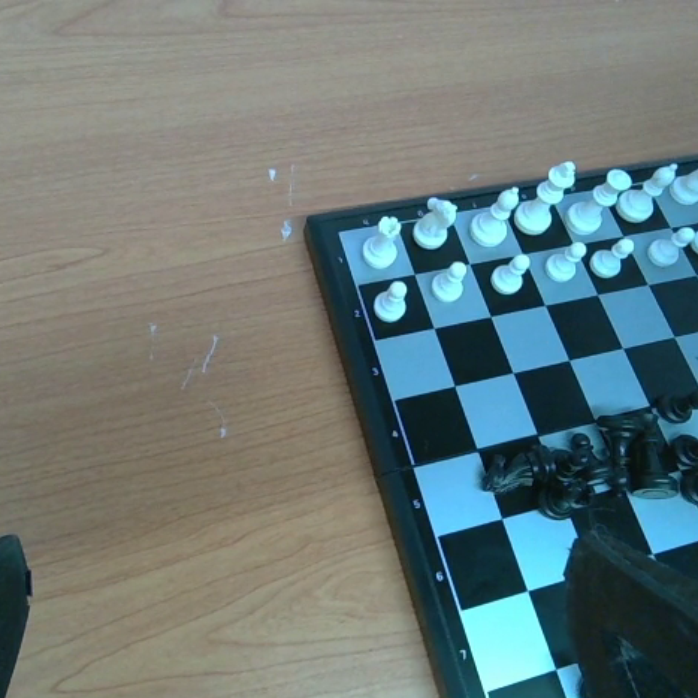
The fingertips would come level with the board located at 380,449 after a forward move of 15.6 centimeters.
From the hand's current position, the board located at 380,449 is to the right.
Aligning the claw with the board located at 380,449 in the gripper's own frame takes 3.9 centimeters right and 7.8 centimeters down.
